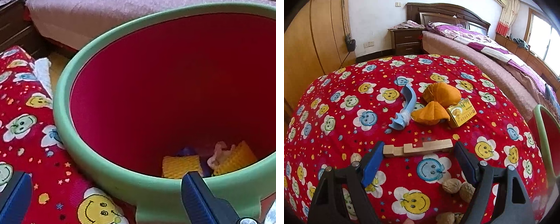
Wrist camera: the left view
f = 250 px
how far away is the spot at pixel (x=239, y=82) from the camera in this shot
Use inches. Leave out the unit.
12.0
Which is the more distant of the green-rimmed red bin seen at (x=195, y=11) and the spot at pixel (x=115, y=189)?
green-rimmed red bin seen at (x=195, y=11)
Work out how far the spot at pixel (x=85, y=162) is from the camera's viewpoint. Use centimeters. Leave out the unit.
15.8
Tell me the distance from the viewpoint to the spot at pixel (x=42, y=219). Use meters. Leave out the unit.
0.142
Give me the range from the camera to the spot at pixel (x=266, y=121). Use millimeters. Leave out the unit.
291
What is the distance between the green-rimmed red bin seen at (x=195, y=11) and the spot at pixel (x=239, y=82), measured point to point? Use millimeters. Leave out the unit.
105
